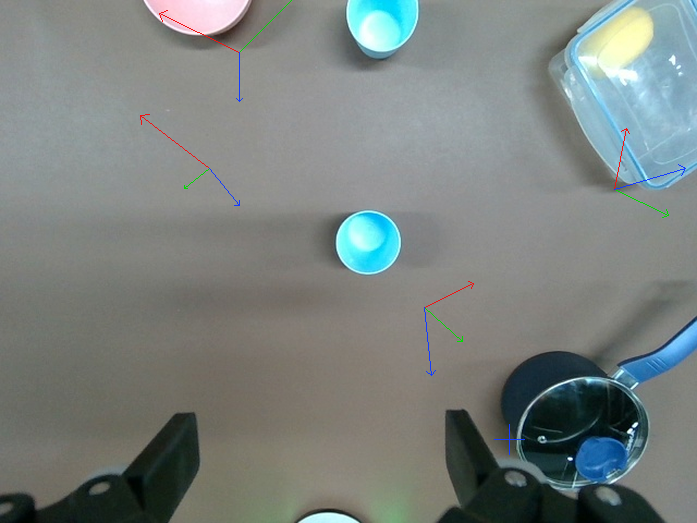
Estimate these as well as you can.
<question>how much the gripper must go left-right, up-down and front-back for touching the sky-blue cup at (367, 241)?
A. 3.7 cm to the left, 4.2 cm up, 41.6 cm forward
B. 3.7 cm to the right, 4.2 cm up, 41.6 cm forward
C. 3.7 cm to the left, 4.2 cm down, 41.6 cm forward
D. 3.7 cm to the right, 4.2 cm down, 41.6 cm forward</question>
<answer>B</answer>
